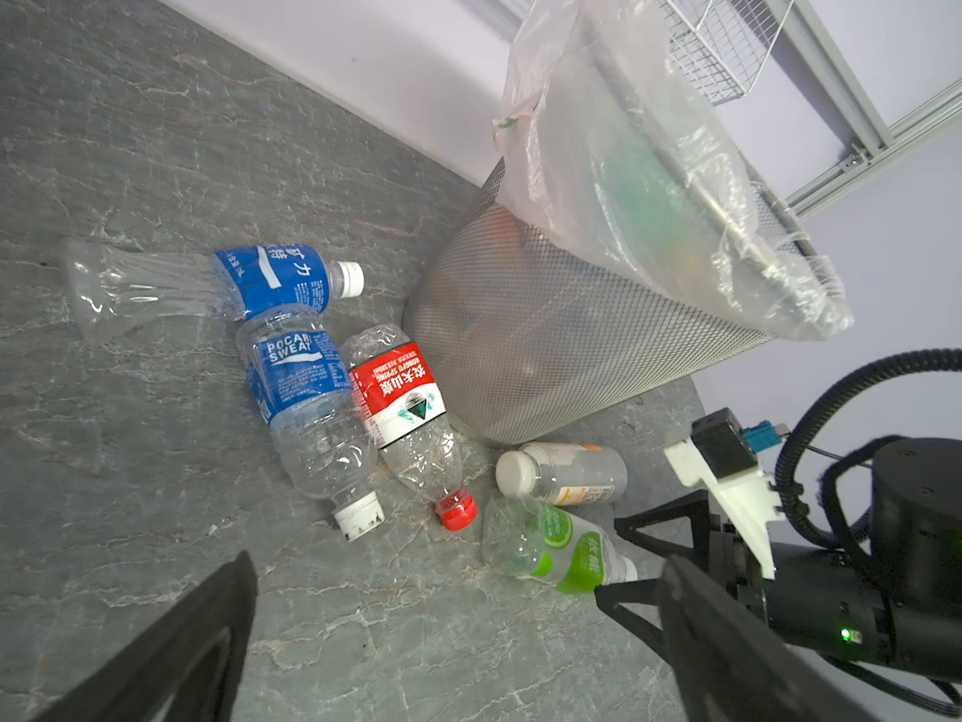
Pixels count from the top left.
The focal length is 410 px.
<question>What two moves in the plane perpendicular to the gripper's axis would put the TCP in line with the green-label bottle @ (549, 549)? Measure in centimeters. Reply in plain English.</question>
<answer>The sideways and vertical offset from the gripper's axis to the green-label bottle @ (549, 549) is 8.8 centimeters right and 19.6 centimeters down.</answer>
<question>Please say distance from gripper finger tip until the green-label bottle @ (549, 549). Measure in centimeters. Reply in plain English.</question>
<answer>Right now, the green-label bottle @ (549, 549) is 27.4 centimeters from the gripper tips.</answer>
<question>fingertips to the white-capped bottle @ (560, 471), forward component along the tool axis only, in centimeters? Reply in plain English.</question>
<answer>The remaining forward travel before the fingers are even with the white-capped bottle @ (560, 471) is 24.0 centimeters.</answer>
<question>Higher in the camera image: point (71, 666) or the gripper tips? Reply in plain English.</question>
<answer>The gripper tips are higher in the camera image.</answer>
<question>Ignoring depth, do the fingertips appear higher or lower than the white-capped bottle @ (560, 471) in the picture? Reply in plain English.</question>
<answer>The fingertips are lower in the picture.</answer>
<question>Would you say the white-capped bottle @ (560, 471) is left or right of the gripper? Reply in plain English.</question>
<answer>Compared with the jaws, the white-capped bottle @ (560, 471) is off to the right.</answer>
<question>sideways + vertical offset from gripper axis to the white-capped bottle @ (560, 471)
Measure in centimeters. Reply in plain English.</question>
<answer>To center the white-capped bottle @ (560, 471) on the tool axis, the gripper moves 11.4 centimeters right and 18.0 centimeters down.</answer>
